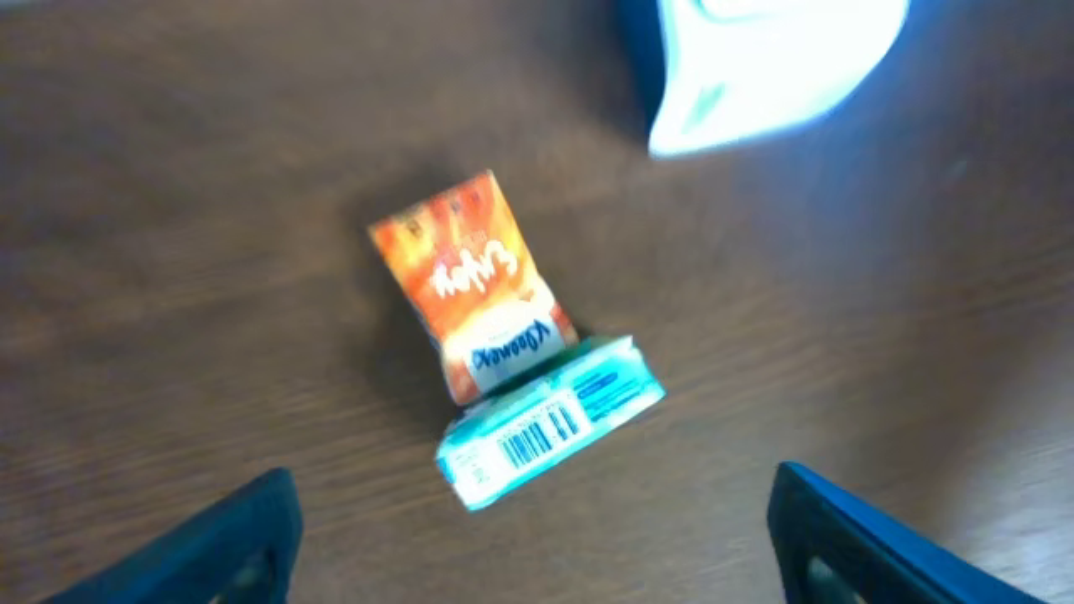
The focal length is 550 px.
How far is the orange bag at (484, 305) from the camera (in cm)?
20.9
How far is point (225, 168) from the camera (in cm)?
23.5
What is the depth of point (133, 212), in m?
0.232
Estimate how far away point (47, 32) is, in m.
0.237
